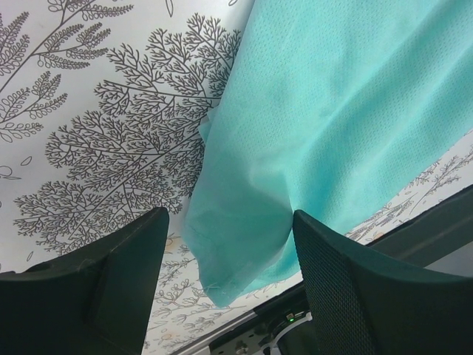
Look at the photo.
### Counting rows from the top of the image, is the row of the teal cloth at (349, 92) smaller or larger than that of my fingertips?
The row number is smaller for the teal cloth at (349, 92).

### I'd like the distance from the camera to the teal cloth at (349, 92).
Maybe 13.8 centimetres.

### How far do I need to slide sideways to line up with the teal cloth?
For the teal cloth: 5.8 centimetres to the right.

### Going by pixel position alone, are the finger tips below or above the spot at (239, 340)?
The finger tips appear above the spot at (239, 340) in the shot.

